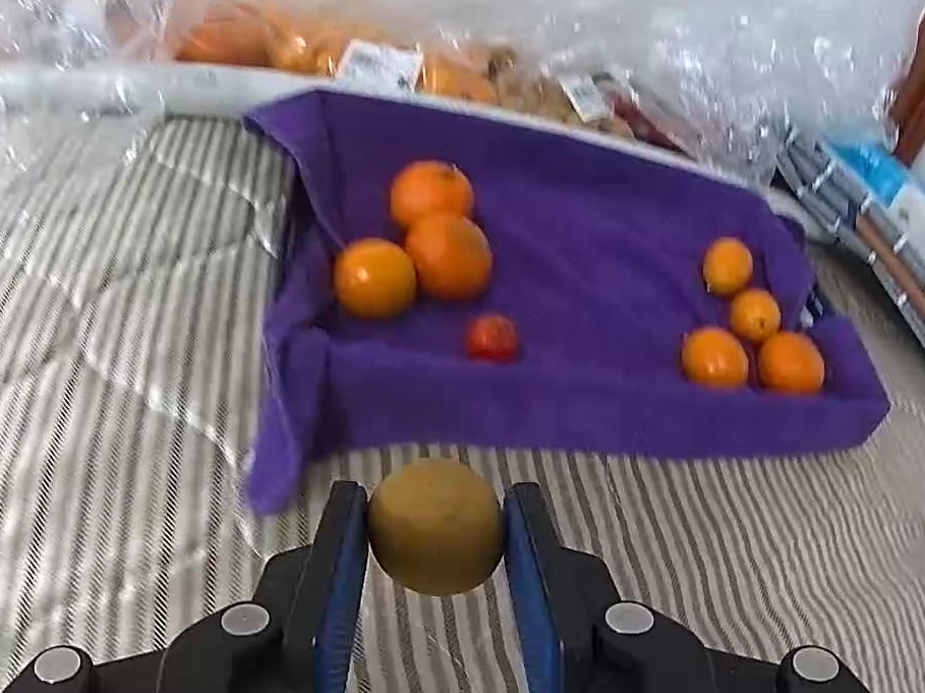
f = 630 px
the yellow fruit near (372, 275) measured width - 3.5 centimeters
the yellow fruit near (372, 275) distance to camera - 25.8 centimeters
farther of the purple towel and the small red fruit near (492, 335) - the purple towel
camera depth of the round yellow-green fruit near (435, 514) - 11.0 centimeters
